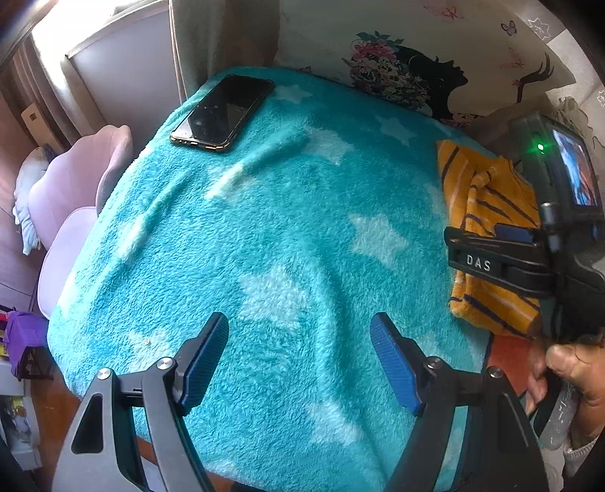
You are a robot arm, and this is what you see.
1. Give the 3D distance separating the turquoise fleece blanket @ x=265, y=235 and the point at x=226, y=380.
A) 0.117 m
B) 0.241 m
A) 0.117 m
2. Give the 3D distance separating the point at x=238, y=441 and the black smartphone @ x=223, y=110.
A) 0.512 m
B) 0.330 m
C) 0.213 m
B) 0.330 m
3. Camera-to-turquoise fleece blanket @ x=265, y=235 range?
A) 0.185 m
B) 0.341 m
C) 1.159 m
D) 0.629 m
A) 0.185 m
